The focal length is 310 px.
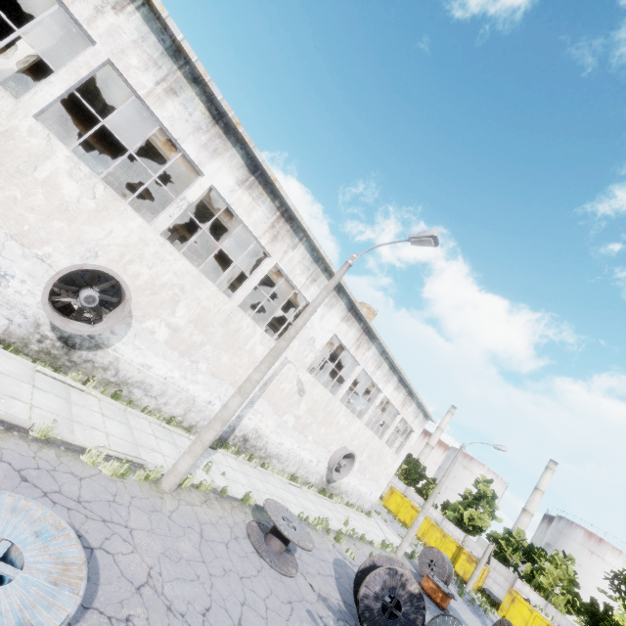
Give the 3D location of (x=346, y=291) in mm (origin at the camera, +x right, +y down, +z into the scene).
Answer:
(1801, -1122, 16703)

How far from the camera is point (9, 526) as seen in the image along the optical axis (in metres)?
3.77

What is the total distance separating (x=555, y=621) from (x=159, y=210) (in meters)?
53.8

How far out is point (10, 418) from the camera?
21.7 feet

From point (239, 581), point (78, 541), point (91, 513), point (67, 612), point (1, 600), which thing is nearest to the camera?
point (1, 600)

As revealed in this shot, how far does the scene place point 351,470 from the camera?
904 inches

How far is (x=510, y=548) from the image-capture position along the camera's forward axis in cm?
3941

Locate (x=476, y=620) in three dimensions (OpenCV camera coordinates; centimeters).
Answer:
(1116, 2095, 2131)

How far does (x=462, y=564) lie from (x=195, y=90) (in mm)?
44117

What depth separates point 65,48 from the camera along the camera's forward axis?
1572 centimetres

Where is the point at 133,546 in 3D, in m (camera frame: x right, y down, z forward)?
(-3.49, 4.54, 6.09)

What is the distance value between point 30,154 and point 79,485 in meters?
8.42

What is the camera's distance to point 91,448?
7.75 m

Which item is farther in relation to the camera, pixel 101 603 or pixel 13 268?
pixel 13 268

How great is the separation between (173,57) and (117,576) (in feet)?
42.8

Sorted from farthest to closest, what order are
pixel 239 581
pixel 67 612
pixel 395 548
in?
pixel 395 548 → pixel 239 581 → pixel 67 612

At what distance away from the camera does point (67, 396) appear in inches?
359

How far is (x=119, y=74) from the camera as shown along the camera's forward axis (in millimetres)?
9055

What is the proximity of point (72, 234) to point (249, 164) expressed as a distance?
6.36 meters

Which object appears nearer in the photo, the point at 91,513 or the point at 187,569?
the point at 91,513

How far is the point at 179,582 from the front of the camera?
20.1 feet

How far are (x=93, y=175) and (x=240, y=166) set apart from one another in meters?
4.74
